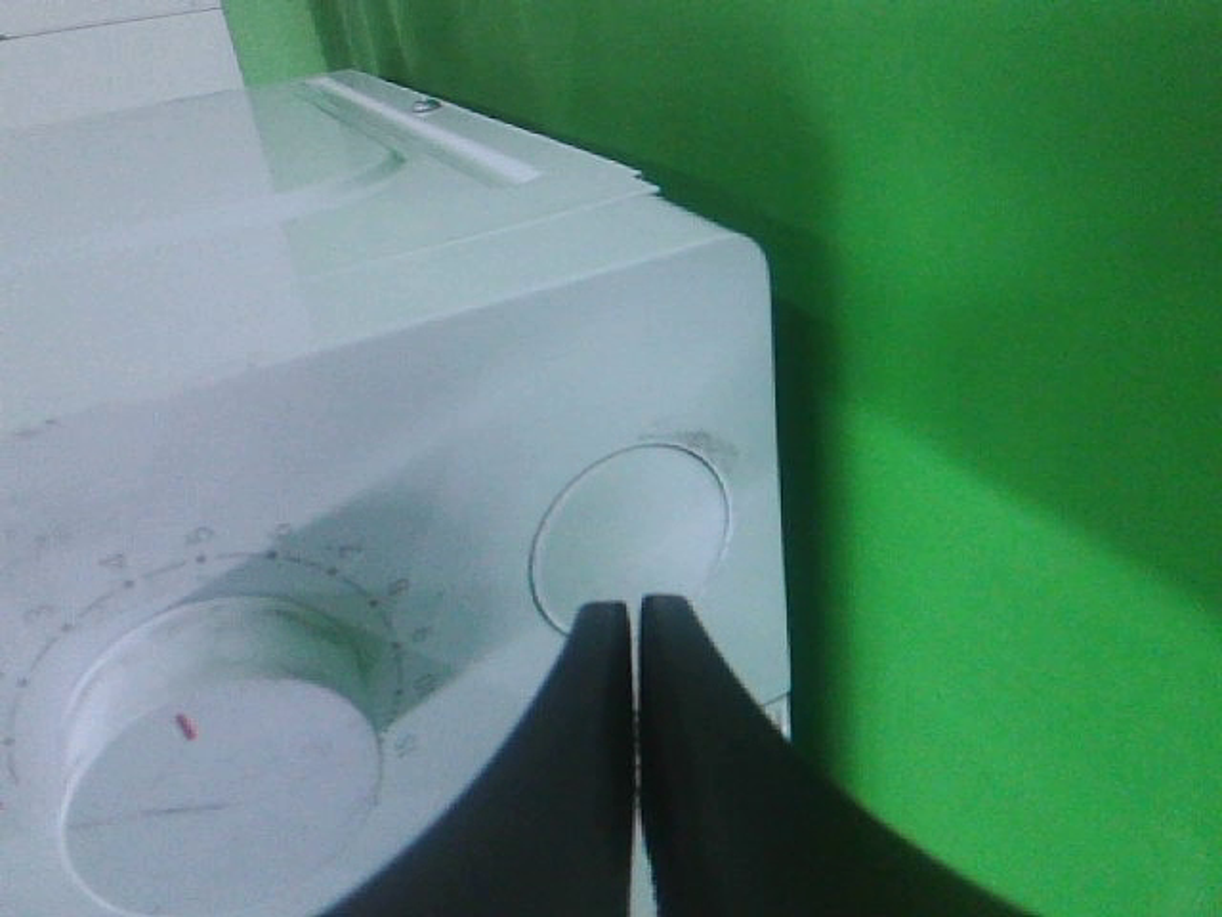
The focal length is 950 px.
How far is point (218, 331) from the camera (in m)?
0.128
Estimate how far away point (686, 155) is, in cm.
19.1
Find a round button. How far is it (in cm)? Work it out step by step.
Position in the image: (632, 516)
Edge pixels: (531, 558), (728, 502)
Apparent size = √((728 - 531)² + (558 - 502)²) = 205 px
Actual size ≈ 3.4 cm
Depth = focal length · actual size / apparent size = 950 · 3.4 / 205 = 15.8 cm
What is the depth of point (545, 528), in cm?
14.1
